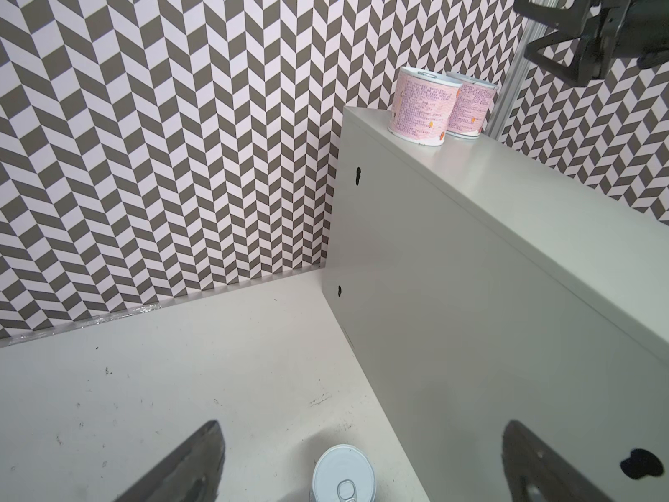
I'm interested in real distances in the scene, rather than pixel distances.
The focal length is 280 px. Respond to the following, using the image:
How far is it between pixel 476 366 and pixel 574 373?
0.087 meters

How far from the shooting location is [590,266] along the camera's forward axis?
0.594 feet

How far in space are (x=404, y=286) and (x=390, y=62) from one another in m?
0.436

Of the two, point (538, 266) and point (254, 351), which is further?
point (254, 351)

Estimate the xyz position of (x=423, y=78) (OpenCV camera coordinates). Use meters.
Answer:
(0.098, -0.173, 0.310)

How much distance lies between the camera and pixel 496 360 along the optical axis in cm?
23.1

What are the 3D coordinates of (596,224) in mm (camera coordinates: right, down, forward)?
(237, -23, 237)

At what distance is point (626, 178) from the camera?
1.795ft

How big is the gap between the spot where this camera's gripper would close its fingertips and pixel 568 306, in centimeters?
17.7

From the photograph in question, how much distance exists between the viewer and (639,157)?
52.7 centimetres

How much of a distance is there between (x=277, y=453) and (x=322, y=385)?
0.374 feet

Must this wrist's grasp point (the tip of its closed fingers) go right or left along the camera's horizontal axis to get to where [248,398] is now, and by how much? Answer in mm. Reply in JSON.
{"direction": "left", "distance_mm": 138}

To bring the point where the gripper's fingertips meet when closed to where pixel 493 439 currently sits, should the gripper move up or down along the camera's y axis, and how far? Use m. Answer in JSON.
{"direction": "down", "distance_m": 0.109}

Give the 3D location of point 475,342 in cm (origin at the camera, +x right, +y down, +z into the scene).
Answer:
(13.4, 8.1, 25.0)

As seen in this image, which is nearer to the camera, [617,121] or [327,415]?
[327,415]

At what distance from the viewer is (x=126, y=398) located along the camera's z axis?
41.5cm

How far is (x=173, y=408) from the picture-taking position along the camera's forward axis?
40.8cm

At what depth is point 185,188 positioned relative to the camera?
50.4 cm

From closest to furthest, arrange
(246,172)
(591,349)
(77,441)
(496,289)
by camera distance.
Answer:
1. (591,349)
2. (496,289)
3. (77,441)
4. (246,172)

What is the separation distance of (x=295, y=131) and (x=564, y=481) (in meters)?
0.554

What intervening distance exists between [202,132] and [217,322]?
12.06 inches

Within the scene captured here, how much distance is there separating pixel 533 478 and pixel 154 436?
468 millimetres

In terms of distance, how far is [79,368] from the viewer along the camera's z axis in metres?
0.446

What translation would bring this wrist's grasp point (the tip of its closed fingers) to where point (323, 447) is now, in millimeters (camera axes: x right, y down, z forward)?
(-23, 207, 295)

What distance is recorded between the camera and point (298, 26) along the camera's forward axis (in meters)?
0.459

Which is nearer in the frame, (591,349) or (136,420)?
(591,349)

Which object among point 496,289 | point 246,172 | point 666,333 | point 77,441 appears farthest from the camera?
point 246,172
